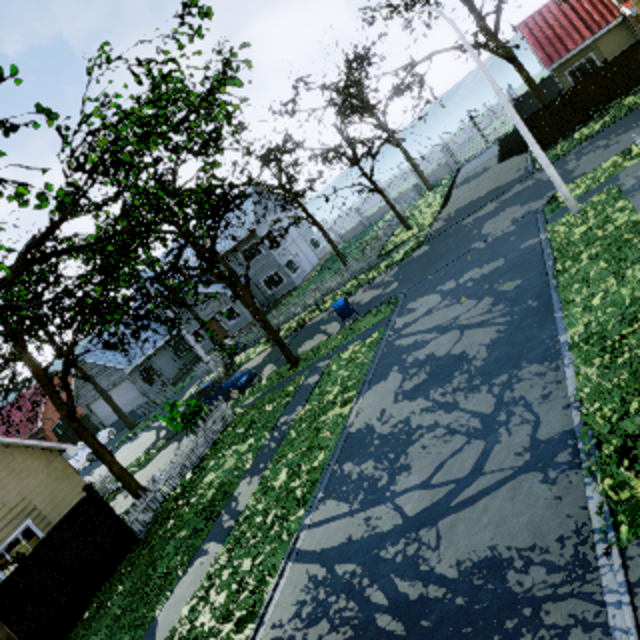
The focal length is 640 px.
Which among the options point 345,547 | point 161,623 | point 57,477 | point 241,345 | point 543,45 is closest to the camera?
point 345,547

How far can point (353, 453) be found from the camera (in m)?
16.6

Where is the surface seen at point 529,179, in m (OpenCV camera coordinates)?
(10.76, -7.24, 31.55)

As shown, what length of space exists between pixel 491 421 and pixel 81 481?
1846cm

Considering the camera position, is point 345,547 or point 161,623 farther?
point 161,623

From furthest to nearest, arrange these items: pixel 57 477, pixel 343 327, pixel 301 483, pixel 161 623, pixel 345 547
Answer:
pixel 343 327, pixel 57 477, pixel 301 483, pixel 161 623, pixel 345 547

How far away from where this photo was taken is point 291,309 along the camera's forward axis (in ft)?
143

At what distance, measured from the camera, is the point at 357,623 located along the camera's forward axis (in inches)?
413

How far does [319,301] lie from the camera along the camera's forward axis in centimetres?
4221

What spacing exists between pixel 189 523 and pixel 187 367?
37734 mm

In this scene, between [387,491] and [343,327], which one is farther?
[343,327]

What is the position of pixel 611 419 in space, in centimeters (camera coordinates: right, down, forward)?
(474, 160, 1010)

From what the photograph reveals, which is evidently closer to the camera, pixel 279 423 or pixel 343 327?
pixel 279 423

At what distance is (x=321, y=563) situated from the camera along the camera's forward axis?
1292cm

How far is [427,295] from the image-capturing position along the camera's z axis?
25.2 metres

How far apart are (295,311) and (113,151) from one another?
34638 millimetres

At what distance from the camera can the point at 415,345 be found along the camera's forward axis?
20748 mm

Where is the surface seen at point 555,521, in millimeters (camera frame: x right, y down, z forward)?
(3434, 2901, 9205)

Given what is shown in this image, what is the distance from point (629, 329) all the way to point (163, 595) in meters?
12.6

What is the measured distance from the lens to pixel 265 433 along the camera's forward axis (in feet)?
76.1

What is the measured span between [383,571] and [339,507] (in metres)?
3.36

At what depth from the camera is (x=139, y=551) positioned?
816 inches

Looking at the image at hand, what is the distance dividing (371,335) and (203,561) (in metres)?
11.5
